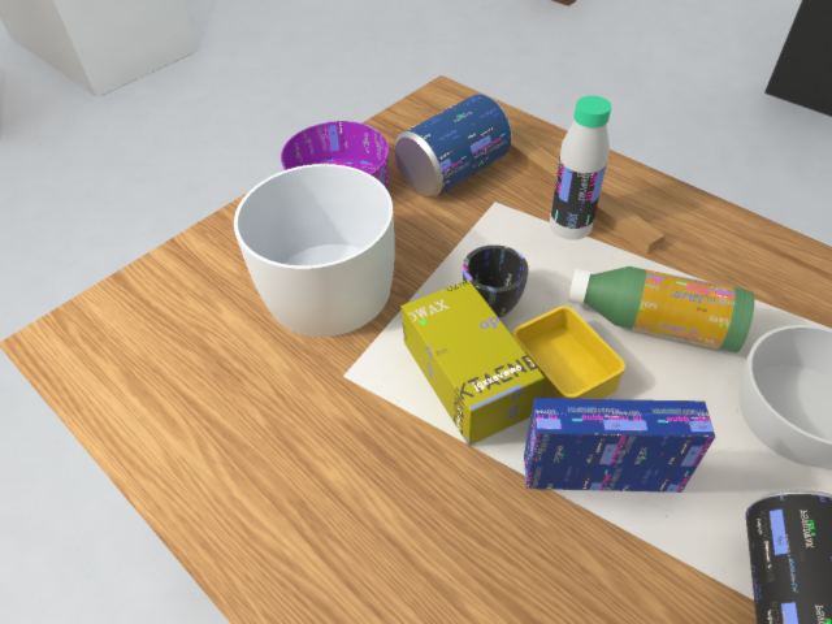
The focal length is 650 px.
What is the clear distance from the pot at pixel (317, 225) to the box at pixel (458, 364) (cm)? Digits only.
3

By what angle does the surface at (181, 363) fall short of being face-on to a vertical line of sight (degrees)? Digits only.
0

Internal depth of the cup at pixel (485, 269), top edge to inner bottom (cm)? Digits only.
4

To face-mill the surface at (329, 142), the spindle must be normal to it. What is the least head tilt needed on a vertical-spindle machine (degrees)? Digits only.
85

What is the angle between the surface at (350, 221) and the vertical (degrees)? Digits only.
6

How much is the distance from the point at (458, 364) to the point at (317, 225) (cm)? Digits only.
23

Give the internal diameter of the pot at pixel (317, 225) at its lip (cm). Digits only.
13

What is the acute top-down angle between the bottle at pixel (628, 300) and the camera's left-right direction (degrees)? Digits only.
19

